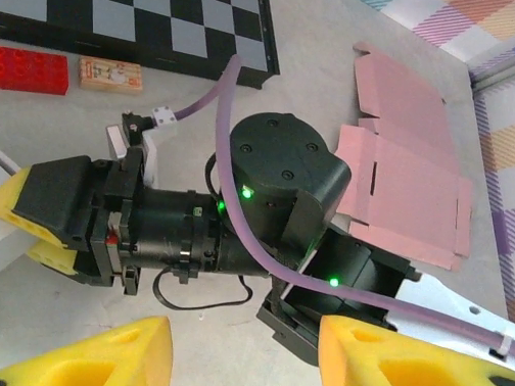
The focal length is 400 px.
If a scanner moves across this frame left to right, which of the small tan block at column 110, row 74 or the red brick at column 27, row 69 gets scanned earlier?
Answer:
the red brick
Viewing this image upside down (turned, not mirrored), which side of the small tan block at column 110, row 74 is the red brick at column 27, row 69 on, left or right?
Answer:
right
